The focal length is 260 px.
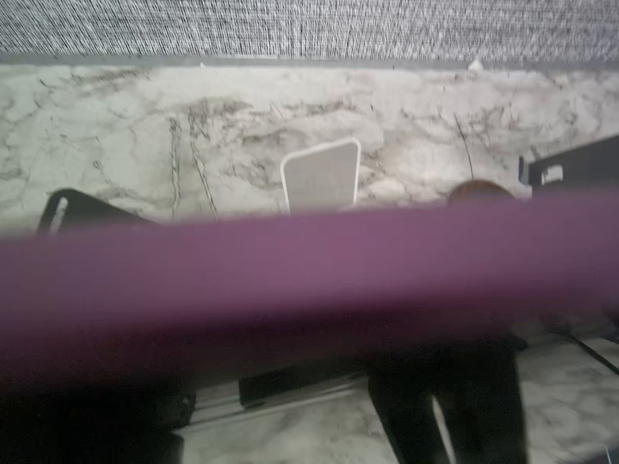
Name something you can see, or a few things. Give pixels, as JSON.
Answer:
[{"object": "phone", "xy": [283, 273]}]

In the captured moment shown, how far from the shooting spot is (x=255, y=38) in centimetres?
38.7

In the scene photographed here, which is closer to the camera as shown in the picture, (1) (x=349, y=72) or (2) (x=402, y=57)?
(1) (x=349, y=72)

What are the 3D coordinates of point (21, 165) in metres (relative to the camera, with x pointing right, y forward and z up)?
(-0.346, 0.305, 0.074)

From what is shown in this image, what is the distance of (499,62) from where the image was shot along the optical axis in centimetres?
40.5

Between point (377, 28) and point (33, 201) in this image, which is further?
point (377, 28)

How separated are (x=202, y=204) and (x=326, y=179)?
16.9cm

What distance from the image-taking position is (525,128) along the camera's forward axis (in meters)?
0.365

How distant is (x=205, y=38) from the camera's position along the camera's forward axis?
384 millimetres

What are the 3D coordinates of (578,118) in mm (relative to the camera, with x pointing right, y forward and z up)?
(376, 376, 149)

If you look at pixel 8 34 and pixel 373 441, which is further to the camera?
pixel 8 34

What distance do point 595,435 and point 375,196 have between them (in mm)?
296

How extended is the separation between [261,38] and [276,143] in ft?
0.561

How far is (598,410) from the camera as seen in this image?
249mm

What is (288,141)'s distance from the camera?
1.105 feet

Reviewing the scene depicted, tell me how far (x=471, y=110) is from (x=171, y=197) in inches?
16.15

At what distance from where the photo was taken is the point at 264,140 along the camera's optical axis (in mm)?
335

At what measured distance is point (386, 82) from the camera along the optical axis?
0.377 metres
